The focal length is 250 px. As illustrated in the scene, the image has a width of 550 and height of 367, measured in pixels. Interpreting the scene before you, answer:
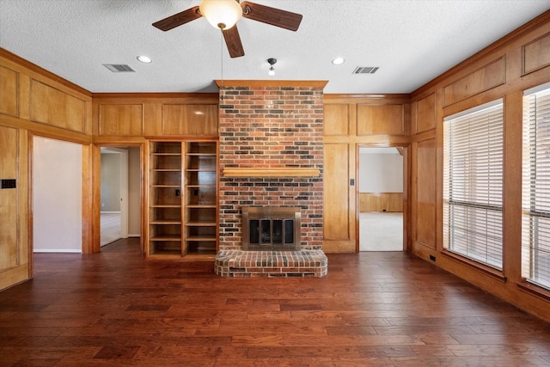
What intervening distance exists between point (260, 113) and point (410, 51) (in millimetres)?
2061

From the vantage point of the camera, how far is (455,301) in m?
2.67

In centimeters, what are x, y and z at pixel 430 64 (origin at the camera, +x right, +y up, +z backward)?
(203, 154, -327)

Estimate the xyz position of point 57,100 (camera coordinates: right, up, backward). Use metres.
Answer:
(-3.18, 1.22, -3.68)

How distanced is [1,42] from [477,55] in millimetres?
5331

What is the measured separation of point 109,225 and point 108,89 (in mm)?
4330

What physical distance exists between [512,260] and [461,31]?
2.40 metres

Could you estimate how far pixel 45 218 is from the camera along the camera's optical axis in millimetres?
4457

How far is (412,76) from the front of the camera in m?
3.65

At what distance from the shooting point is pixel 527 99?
8.15 feet

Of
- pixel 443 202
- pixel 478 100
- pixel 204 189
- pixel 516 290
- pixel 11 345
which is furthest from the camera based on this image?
pixel 204 189

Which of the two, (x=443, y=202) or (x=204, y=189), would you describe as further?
(x=204, y=189)

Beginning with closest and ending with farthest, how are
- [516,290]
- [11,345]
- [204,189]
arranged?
[11,345], [516,290], [204,189]

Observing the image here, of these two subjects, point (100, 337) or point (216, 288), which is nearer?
point (100, 337)

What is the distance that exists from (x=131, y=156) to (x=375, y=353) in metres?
5.78

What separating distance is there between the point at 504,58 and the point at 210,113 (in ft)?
12.8

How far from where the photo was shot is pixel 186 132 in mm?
4301

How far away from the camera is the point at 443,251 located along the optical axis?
3.63m

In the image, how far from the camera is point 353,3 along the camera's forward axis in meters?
2.12

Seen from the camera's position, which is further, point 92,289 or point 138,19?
point 92,289

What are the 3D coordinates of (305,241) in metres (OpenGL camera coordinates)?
(0.47, -0.88, -3.85)

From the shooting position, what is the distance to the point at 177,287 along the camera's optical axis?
3020mm

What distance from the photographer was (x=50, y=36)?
260 centimetres
